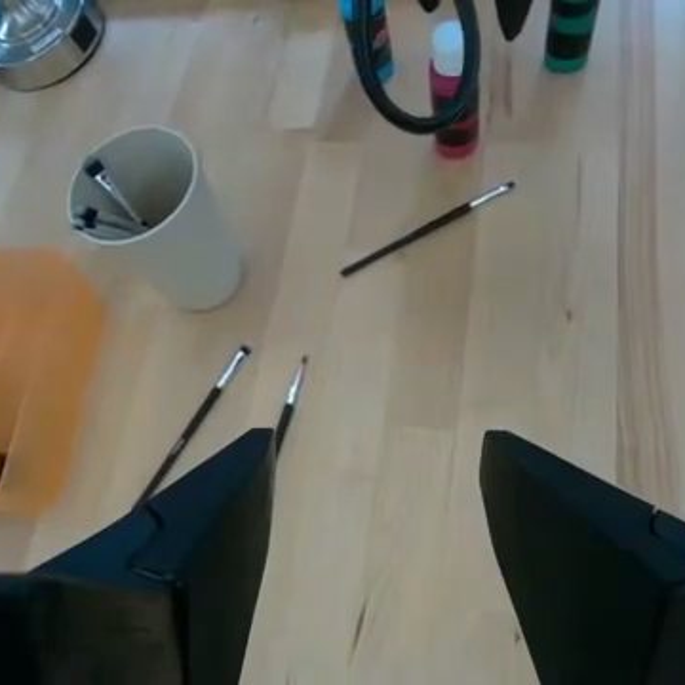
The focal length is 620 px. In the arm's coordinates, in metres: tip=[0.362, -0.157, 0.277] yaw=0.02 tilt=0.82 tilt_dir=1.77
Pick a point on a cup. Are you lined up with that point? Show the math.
Cup: pixel (185, 254)
Where the gripper would land if it went straight down: (431, 589)
Error right in the picture ≈ -0.134 m
Error up in the picture ≈ 0.194 m
Picture right, in the arm's axes = (cos(yaw), sin(yaw)) = (cos(0.02), sin(0.02)) = (1.000, 0.020)
Picture up, in the arm's axes = (-sin(yaw), cos(yaw)) = (-0.020, 1.000)
Move = error right × picture right + error up × picture up = -0.134 × (1.000, 0.020) + 0.194 × (-0.020, 1.000) = (-0.138, 0.191) m
New position = tip + move = (0.362, -0.157) + (-0.138, 0.191) = (0.224, 0.034) m
Distance to move = √((-0.138)² + 0.191²) = 0.236 m
Lined up (within 0.02 m)? 0.236 ≥ 0.02, so no
